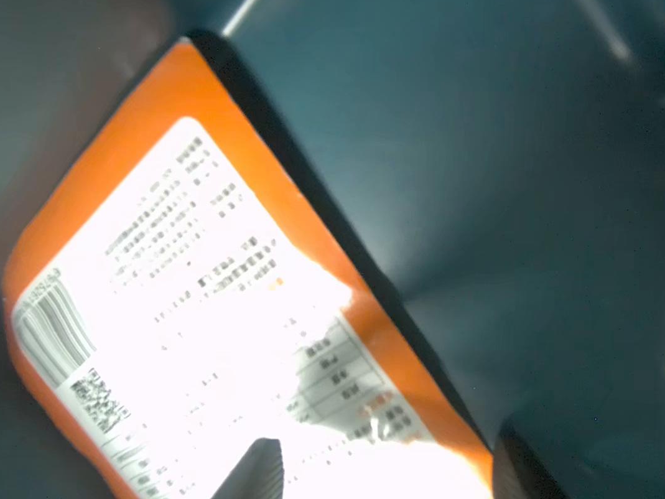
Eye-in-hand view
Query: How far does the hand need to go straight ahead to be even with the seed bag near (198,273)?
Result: 24 mm
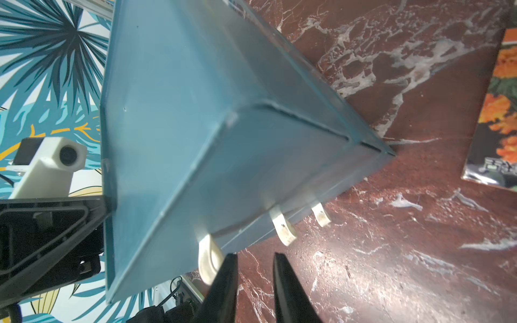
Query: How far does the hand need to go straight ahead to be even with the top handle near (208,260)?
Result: 6 mm
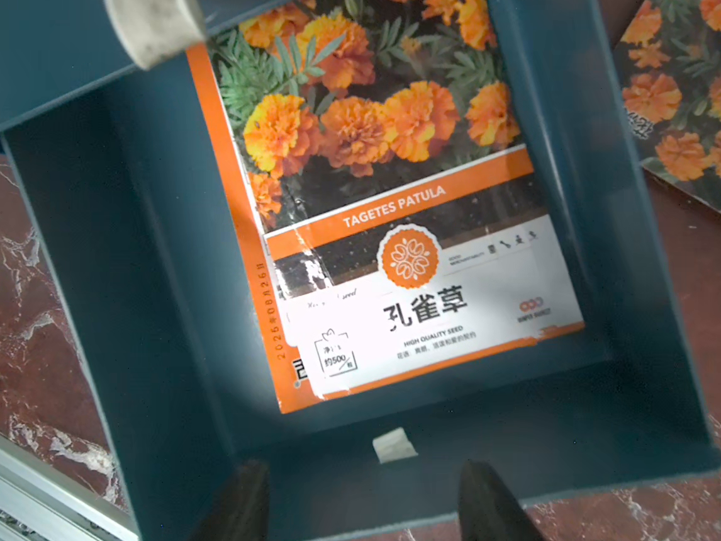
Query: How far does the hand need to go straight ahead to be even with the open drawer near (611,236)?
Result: 65 mm
